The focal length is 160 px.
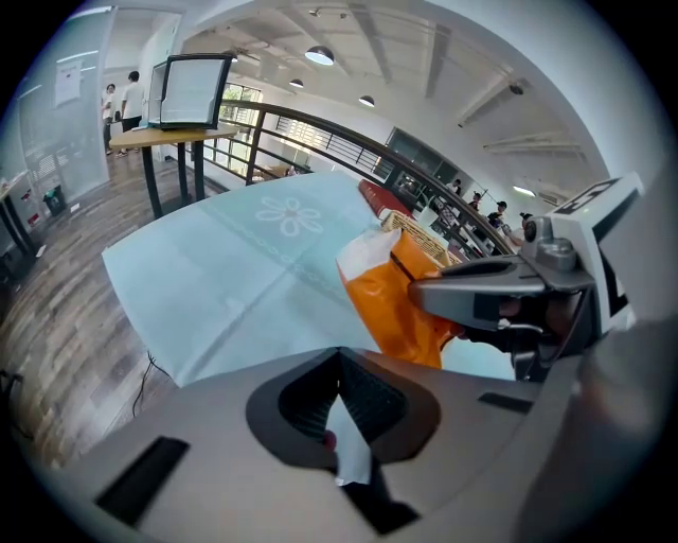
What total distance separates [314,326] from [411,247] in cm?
15.1

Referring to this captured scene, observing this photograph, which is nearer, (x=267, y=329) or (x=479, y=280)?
(x=479, y=280)

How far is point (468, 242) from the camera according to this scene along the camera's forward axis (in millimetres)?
2045

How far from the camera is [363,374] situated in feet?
0.240

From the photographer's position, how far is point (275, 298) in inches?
8.04

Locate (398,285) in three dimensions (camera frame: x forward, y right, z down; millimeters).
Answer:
(133, 52, 13)

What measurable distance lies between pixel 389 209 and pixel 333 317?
443 millimetres

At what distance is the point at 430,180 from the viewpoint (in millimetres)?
882

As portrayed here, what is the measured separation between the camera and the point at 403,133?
428.5 centimetres

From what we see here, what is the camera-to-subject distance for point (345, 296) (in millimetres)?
257

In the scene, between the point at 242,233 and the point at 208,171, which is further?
the point at 208,171

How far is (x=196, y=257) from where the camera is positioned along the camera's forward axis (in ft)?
0.607

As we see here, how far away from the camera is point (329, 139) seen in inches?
186.93

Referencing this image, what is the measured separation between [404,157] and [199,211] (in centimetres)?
113.7

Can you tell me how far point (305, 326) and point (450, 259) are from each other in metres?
0.399

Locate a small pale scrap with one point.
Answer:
[349,458]

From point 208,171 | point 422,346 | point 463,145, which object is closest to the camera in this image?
point 422,346

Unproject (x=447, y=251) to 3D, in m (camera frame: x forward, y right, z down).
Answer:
(0.373, 0.287, -0.051)
